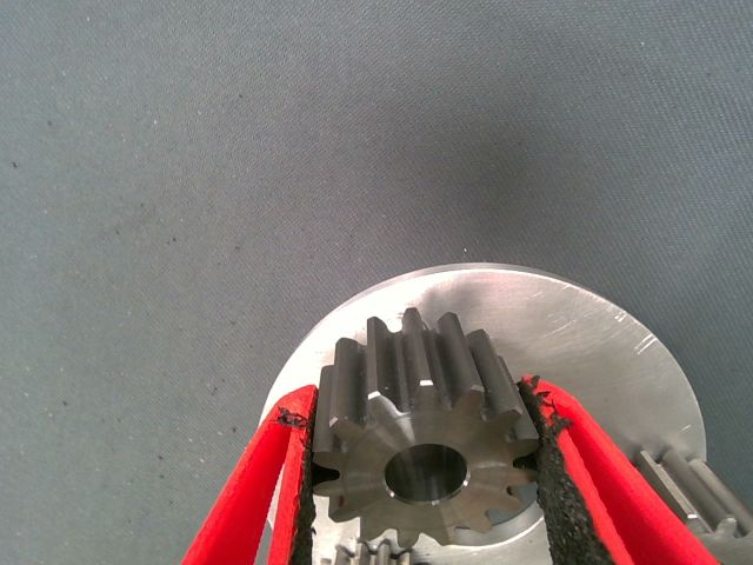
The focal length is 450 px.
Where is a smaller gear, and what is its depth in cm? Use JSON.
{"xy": [424, 441], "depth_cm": 7.9}
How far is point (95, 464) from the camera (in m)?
0.163
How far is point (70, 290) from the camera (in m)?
0.146
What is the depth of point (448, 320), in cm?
9.5
